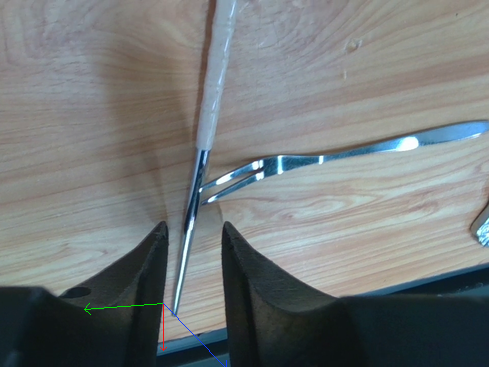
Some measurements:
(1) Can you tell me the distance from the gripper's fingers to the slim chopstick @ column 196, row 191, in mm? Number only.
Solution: 19
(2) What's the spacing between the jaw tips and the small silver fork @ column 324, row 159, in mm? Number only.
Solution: 64
